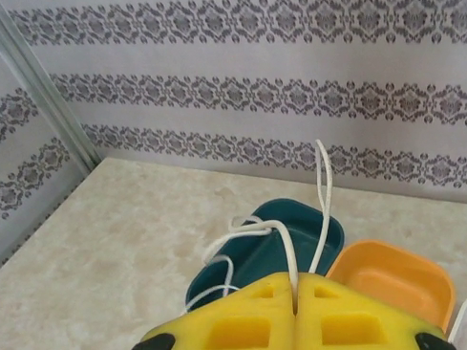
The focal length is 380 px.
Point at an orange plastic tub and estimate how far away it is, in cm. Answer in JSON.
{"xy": [377, 269], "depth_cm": 58.0}
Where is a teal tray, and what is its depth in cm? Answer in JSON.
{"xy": [258, 256], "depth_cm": 64.4}
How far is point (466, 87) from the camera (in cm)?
52.6
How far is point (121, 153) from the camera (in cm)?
90.1
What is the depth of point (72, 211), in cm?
80.4
